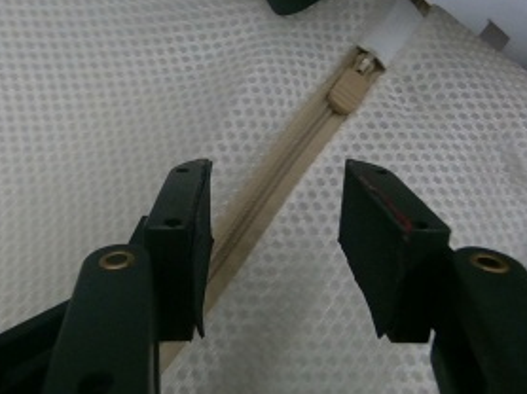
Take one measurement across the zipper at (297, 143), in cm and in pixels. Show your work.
True size ≈ 1.5 cm
Edge pixels: (283, 132), (315, 156)
Size in the image = √((315 − 283)² + (156 − 132)²) = 40 px
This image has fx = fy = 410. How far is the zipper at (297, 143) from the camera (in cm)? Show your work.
Depth = focal length × true size / size in the image = 410 × 1.5 / 40 = 15.4 cm
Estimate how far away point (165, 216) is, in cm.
7.9
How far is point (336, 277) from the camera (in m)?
0.143
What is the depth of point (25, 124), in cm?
16.4
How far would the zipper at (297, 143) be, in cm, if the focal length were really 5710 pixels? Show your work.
Depth = focal length × true size / size in the image = 5710 × 1.5 / 40 = 214.1 cm
